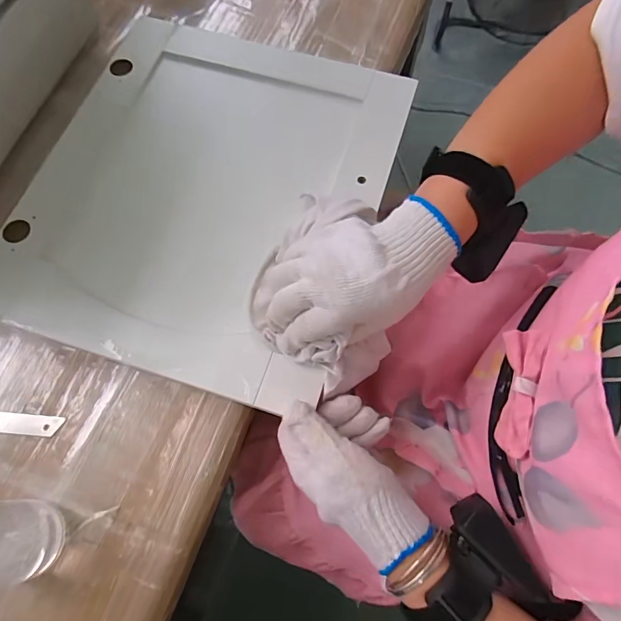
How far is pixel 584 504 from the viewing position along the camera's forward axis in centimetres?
21.6

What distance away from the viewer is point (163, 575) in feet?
0.964

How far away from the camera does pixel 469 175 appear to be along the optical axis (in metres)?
0.305

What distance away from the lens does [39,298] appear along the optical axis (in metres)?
0.369

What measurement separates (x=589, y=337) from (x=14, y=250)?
1.499 ft

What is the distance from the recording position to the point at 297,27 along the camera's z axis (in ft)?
1.731

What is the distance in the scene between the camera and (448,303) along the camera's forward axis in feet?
1.404

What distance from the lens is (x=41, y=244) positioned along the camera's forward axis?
0.388 metres

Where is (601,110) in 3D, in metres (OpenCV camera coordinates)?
(0.203, -0.138, 0.307)

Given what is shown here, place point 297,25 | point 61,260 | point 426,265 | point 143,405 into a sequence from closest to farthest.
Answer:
point 426,265 → point 143,405 → point 61,260 → point 297,25

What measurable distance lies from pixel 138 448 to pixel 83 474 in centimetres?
4.6

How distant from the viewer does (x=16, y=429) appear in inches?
13.07

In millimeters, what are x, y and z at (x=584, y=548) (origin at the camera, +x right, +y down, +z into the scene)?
(141, 124, 212)

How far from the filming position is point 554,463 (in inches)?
9.40

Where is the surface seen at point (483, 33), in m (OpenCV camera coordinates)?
(0.618, -0.989, 1.583)

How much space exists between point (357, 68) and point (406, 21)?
0.115 m

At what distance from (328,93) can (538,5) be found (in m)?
1.367

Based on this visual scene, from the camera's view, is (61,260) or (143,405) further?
(61,260)

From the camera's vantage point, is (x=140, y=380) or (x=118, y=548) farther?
(x=140, y=380)

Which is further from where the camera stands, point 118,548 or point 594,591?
point 118,548

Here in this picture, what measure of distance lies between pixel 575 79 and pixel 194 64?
1.245 feet

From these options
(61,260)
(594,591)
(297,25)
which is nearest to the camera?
(594,591)

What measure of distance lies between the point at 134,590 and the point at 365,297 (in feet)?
0.890
